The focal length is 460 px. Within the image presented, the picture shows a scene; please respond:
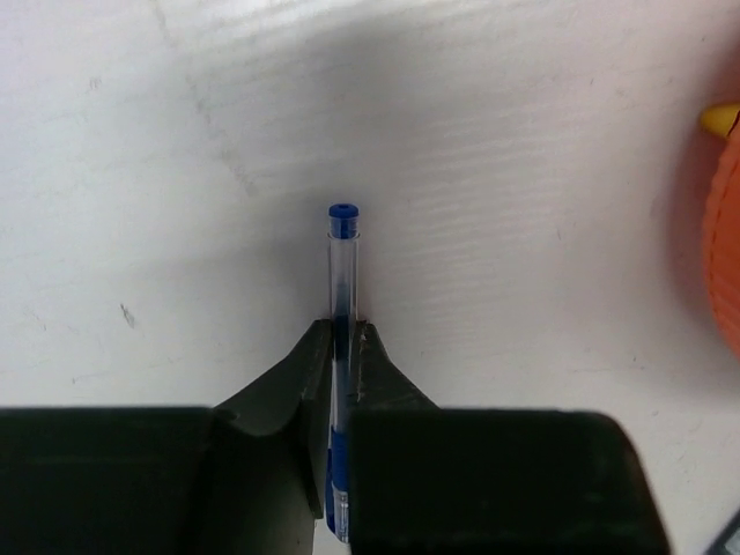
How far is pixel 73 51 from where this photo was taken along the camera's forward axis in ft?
0.364

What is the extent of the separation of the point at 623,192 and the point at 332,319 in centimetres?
9.4

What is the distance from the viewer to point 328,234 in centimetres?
13.4

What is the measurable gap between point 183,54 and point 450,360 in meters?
0.121

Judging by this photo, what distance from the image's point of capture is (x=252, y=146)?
0.401 ft

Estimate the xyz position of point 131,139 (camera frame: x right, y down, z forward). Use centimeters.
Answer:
(-6.2, -3.8, 12.1)

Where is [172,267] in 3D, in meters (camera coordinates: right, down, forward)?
(-0.058, -0.004, 0.140)

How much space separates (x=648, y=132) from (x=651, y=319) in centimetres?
6.3

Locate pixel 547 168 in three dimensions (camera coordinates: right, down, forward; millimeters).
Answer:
(52, -31, 125)

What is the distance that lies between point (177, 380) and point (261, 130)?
95 mm

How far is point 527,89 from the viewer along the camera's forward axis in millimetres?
116

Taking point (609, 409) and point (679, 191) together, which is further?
point (609, 409)

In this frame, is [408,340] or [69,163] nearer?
[69,163]

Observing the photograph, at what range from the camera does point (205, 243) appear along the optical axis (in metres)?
0.136

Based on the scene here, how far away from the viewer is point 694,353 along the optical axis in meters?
0.156

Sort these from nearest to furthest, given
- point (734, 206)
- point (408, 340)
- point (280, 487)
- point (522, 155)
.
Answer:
1. point (280, 487)
2. point (734, 206)
3. point (522, 155)
4. point (408, 340)

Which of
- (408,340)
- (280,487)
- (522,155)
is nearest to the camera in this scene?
(280,487)

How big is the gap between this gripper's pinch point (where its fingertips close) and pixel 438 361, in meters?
0.035

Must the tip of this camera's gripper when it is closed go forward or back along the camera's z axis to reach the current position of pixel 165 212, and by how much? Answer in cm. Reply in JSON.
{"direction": "back", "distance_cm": 1.8}

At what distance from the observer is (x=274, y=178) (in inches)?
4.98

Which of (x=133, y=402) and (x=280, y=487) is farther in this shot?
(x=133, y=402)

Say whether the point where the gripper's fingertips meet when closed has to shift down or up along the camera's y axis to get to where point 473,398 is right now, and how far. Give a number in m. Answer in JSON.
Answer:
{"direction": "down", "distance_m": 0.026}

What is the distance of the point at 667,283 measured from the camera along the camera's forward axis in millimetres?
143

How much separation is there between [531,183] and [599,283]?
0.140ft

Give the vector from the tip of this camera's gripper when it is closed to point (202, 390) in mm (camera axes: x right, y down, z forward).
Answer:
(-52, 22, 14)

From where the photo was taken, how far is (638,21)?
10.8 centimetres
